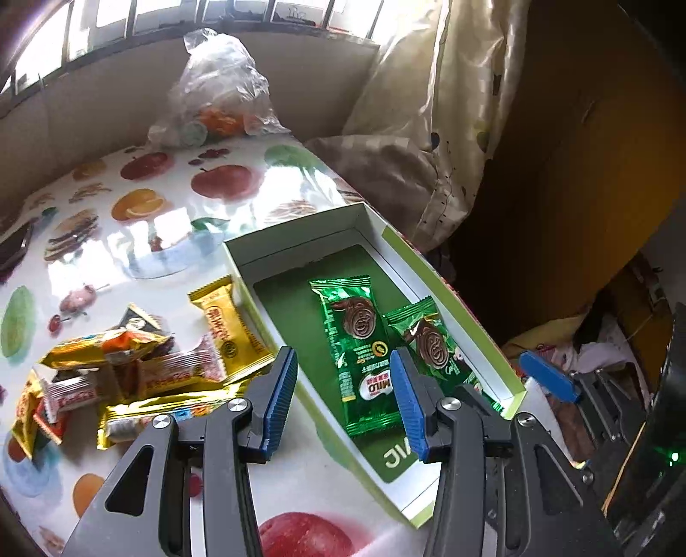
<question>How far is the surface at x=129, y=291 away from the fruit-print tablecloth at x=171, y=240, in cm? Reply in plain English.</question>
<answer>The actual distance between the surface at x=129, y=291 and the fruit-print tablecloth at x=171, y=240 is close to 6.9 centimeters.</answer>
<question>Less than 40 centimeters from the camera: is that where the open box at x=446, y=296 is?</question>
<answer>Yes</answer>
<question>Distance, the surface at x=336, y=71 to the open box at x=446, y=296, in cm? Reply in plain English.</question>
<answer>The real-world distance between the surface at x=336, y=71 and the open box at x=446, y=296 is approximately 59.0 centimeters.</answer>
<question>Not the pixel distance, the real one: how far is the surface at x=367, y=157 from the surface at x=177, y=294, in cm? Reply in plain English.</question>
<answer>A string stretched from the surface at x=367, y=157 to the surface at x=177, y=294 would measure 48.9 centimeters.</answer>
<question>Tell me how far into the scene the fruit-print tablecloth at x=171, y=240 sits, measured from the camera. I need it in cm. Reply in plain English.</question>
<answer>Looking through the camera, the fruit-print tablecloth at x=171, y=240 is about 22.1 centimeters away.</answer>
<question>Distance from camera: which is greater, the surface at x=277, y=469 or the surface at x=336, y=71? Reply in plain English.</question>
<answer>In terms of distance to the camera, between the surface at x=277, y=469 and the surface at x=336, y=71 the larger belongs to the surface at x=336, y=71.</answer>
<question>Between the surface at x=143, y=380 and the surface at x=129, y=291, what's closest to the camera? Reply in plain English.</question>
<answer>Of the surface at x=143, y=380 and the surface at x=129, y=291, the camera is closer to the surface at x=143, y=380.</answer>
